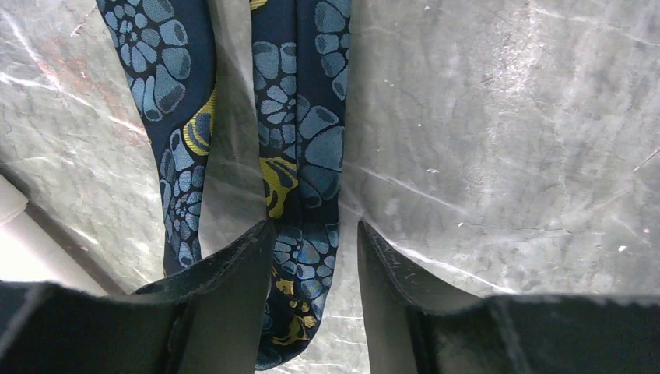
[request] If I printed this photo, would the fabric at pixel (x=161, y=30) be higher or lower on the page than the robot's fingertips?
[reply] higher
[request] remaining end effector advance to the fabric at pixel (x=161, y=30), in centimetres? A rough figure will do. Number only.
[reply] 3
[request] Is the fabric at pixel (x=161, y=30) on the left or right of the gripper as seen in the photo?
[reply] left
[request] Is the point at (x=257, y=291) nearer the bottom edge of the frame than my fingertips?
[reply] yes
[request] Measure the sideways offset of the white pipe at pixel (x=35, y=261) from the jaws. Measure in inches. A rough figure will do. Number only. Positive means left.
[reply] +5
